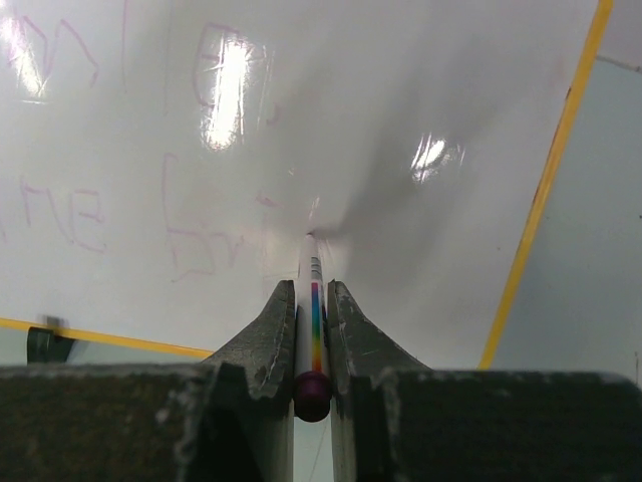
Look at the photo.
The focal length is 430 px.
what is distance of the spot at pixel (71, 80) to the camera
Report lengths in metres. Close to 0.210 metres.
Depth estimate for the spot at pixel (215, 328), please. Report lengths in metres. I'd say 0.253 metres.
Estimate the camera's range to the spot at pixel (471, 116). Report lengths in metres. Depth: 0.208 metres.
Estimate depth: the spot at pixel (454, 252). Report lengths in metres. Maybe 0.232 metres.
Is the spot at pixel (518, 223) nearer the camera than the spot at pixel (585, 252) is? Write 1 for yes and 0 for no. 1
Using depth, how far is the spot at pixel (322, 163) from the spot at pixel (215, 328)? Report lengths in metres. Estimated: 0.116 metres.
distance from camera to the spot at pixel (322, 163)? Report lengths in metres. I'd say 0.219 metres.
